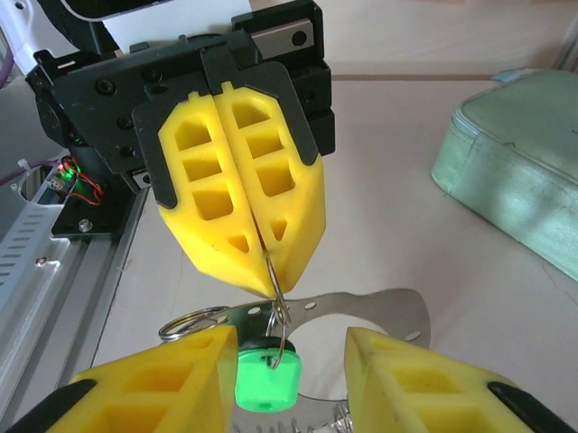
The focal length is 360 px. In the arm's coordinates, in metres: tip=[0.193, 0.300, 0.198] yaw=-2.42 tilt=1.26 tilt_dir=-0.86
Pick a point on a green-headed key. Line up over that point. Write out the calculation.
Green-headed key: pixel (265, 379)
Going straight down, the gripper lands at: (290, 358)
Offset right in the image: about -0.007 m
Offset up in the image: about -0.003 m
Image right, in the arm's axes = (cos(yaw), sin(yaw)) = (cos(-2.42), sin(-2.42)) = (-0.751, -0.661)
Image up, in the arm's axes = (-sin(yaw), cos(yaw)) = (0.661, -0.751)
Move = offset right * image right + offset up * image up = -0.007 * (-0.751, -0.661) + (-0.003) * (0.661, -0.751) = (0.003, 0.007) m
New position = tip + move = (0.193, 0.300) + (0.003, 0.007) = (0.196, 0.307) m
Distance to move = sqrt(0.003^2 + 0.007^2) = 0.008 m
Lined up to begin with (within 0.02 m)? 0.008 < 0.02, so yes
